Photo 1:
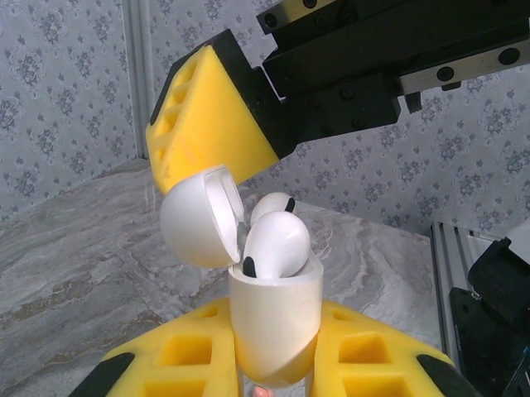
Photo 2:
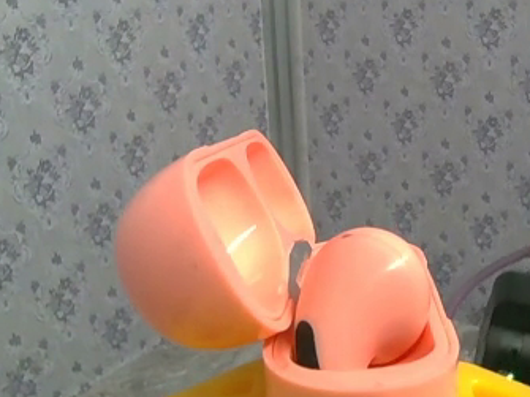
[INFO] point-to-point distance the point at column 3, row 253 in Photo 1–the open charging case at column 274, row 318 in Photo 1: 585 mm
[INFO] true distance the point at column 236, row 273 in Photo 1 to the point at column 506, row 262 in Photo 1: 391 mm
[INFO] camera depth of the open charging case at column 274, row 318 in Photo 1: 64 mm
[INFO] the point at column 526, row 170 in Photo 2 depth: 721 mm
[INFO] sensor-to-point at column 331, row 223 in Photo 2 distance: 942 mm
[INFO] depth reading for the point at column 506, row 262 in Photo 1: 350 mm
